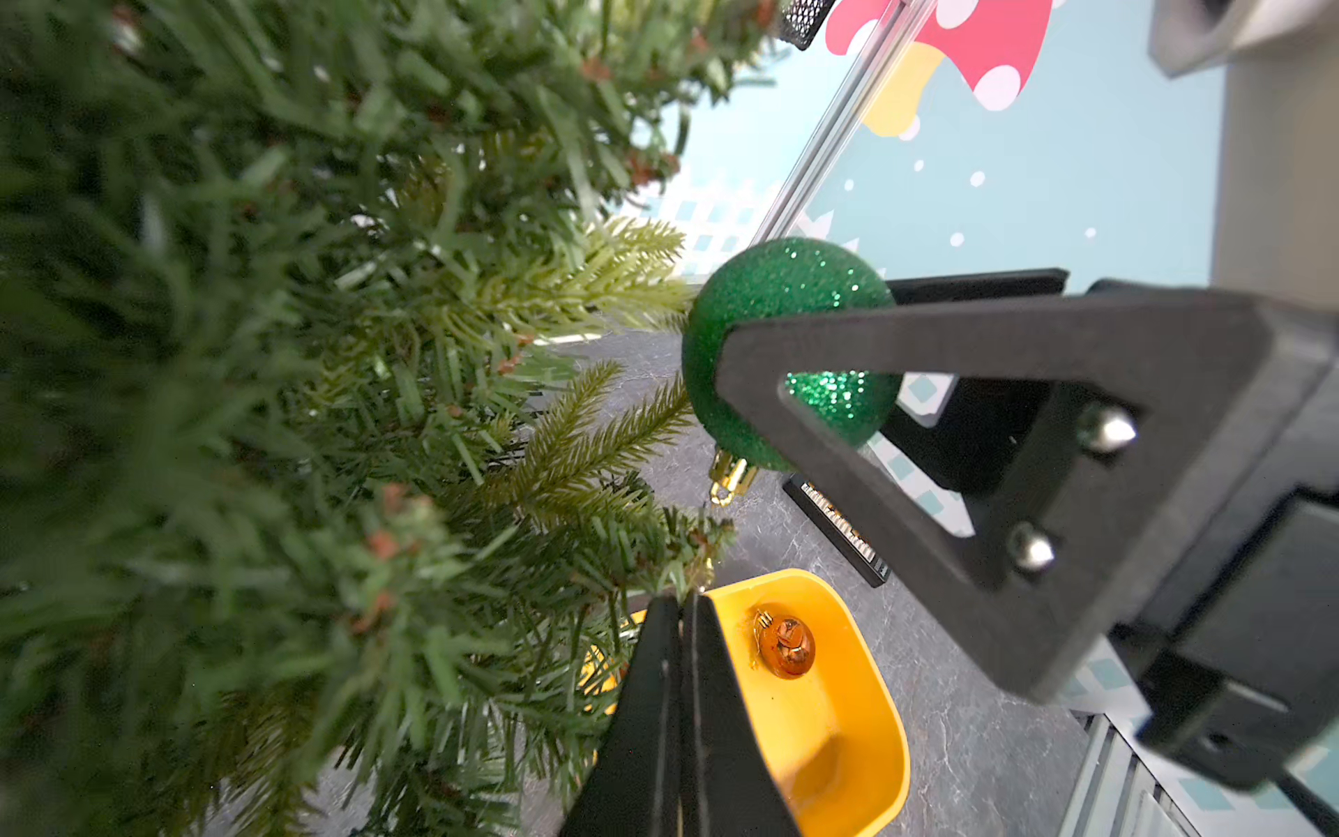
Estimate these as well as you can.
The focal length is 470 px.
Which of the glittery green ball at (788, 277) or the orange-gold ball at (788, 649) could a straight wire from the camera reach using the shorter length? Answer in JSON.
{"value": "the glittery green ball"}
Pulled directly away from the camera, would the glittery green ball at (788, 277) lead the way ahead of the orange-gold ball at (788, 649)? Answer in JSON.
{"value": "no"}
